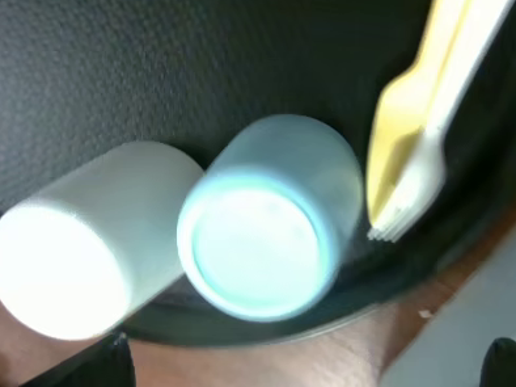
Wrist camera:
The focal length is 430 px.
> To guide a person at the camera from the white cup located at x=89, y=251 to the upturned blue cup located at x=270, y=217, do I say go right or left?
right
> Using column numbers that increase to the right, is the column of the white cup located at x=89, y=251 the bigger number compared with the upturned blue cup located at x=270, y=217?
no
